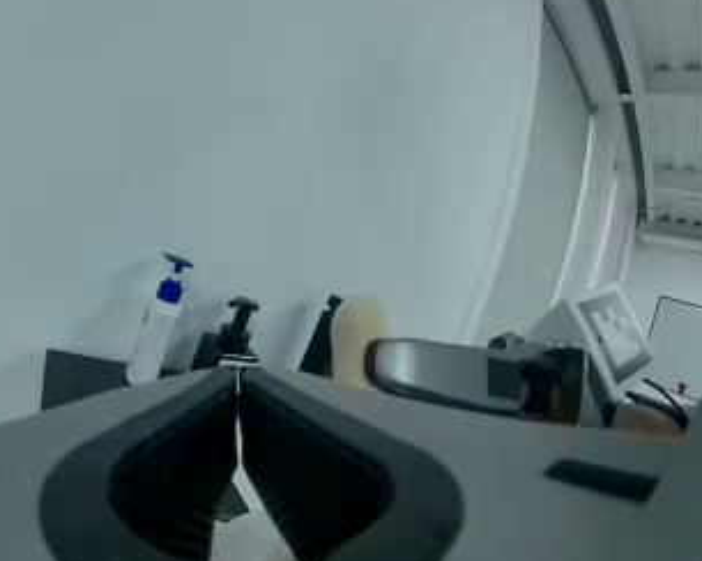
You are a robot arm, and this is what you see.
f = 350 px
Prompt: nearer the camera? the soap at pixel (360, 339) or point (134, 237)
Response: The soap at pixel (360, 339).

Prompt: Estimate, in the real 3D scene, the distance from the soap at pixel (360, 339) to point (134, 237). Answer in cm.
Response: 33.7 centimetres.

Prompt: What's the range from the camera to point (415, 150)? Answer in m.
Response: 0.682 metres.

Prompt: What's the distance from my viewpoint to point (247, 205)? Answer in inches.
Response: 18.4 inches.

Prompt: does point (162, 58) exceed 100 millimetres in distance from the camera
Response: Yes.

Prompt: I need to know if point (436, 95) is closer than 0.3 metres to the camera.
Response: No.

